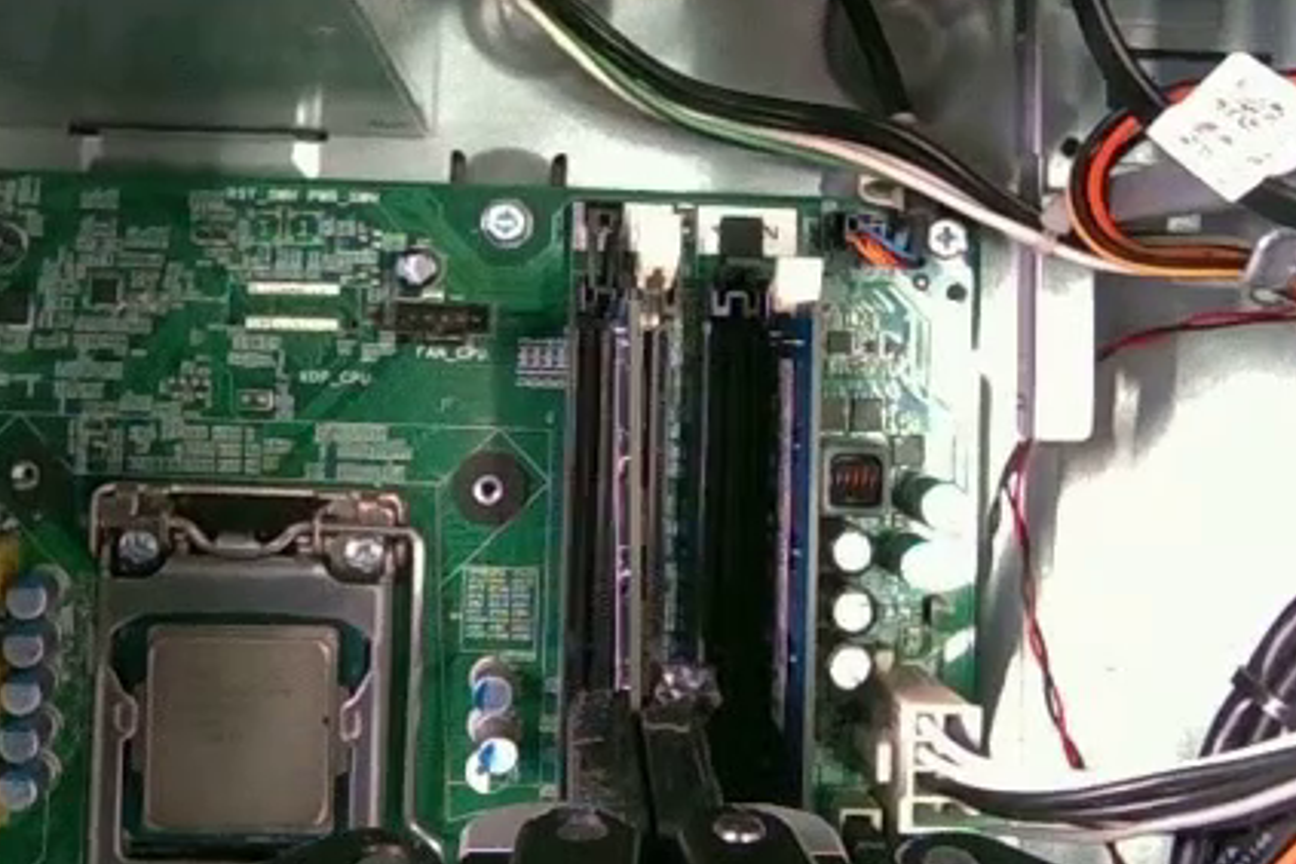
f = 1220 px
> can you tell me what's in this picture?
it's a close view inside a computer case, with a green circuit board, a cpu, memory slots, bundles of cables and a gripper reaching in from the bottom.
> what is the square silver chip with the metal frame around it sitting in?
it's sitting in the processor socket.
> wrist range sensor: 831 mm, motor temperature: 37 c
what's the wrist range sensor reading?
the wrist range sensor reads 831 mm.
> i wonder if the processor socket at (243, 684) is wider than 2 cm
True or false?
True
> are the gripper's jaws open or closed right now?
they look closed or nearly closed, with just a thin gap between the fingers.
